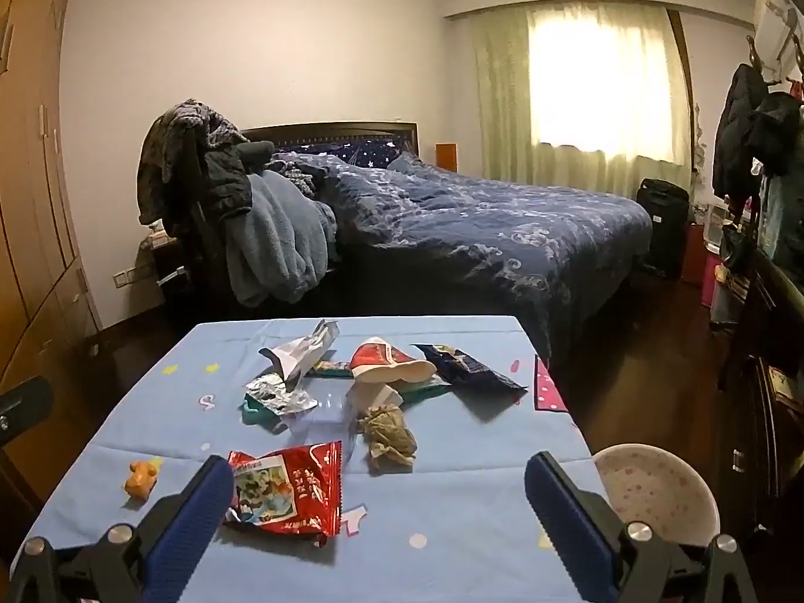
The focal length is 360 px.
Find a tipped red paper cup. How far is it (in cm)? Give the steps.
Location: (389, 363)
Edges: (350, 360), (427, 360)
Size in pixels = 427 - 350 = 77 px
Physical size ≈ 8.2 cm
Distance = focal length · physical size / size in pixels = 360 · 8.2 / 77 = 38.3 cm
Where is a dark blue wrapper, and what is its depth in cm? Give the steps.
Location: (468, 369)
Edges: (414, 344), (504, 394)
Size in pixels = √((504 - 414)² + (394 - 344)²) = 103 px
Physical size ≈ 12.4 cm
Distance = focal length · physical size / size in pixels = 360 · 12.4 / 103 = 43.3 cm
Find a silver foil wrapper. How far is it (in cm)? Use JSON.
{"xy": [281, 399], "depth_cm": 38.7}
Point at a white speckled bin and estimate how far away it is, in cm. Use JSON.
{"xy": [656, 493], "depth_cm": 37.8}
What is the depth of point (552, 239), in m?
0.753
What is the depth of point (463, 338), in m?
0.508
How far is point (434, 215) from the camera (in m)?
1.004
